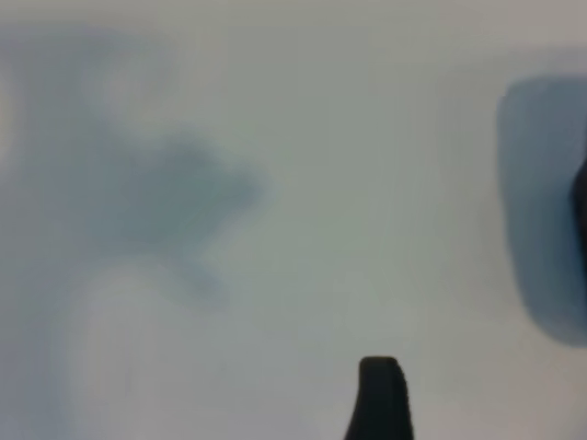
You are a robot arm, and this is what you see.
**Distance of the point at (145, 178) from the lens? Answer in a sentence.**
The depth of the point at (145, 178) is 442 millimeters.

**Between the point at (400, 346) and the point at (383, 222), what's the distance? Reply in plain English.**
Straight-line distance, the point at (400, 346) to the point at (383, 222): 96 millimeters.

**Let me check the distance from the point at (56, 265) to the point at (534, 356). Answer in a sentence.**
The actual distance between the point at (56, 265) and the point at (534, 356) is close to 370 millimeters.

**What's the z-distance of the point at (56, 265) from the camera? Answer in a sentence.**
The depth of the point at (56, 265) is 429 millimeters.

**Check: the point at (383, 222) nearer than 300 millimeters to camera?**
no

